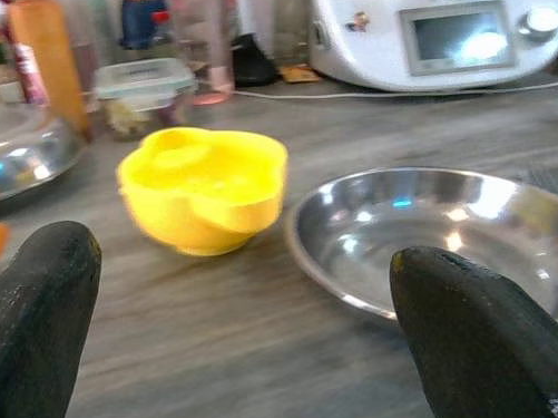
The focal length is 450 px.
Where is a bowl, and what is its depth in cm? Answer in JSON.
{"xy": [180, 164], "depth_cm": 32.6}
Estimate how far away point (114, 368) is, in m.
0.216
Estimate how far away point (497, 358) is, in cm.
6.7
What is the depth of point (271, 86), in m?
0.659
